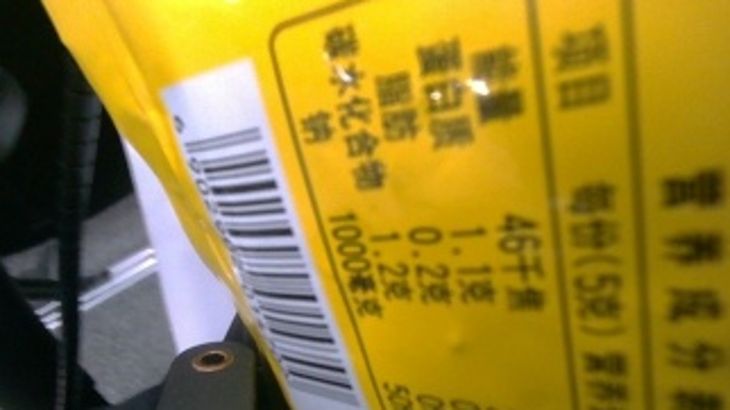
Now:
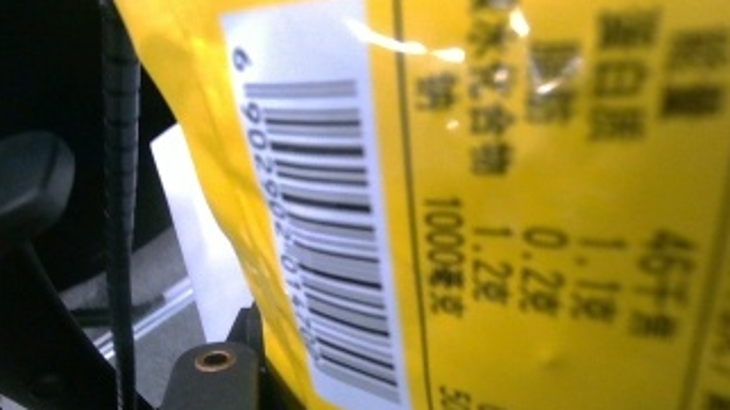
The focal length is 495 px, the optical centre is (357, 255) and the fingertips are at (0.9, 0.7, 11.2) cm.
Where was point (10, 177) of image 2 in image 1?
out of view
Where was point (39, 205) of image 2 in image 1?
out of view
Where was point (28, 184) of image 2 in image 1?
out of view
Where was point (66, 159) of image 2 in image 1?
[15, 98]
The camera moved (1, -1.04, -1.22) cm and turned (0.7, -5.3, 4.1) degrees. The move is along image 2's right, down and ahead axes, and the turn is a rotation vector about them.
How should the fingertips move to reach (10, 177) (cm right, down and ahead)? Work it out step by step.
In image 1: out of view, so can't triangulate
Depth by eye ~ 23.4 cm
Right of the camera ~ -16.6 cm
Down from the camera ~ -3.7 cm
From the fingertips = (right, down, depth) - fingertips = (-16.6, -3.7, 23.4) - (0.9, 0.7, 11.2) = (-17.5, -4.4, 12.2) cm
If I closed now, would that point be between the fingertips? no
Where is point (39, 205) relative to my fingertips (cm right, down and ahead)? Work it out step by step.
In image 1: out of view, so can't triangulate
Depth by eye ~ 22.4 cm
Right of the camera = (x - centre x) * depth / focal length = (39 - 357) * 22.4 / 495 = -14.4 cm
Down from the camera = (y - centre y) * depth / focal length = (205 - 255) * 22.4 / 495 = -2.3 cm
From the fingertips = (right, down, depth) - fingertips = (-14.4, -2.3, 22.4) - (0.9, 0.7, 11.2) = (-15.3, -3.0, 11.2) cm
If I closed now, would that point be between the fingertips? no
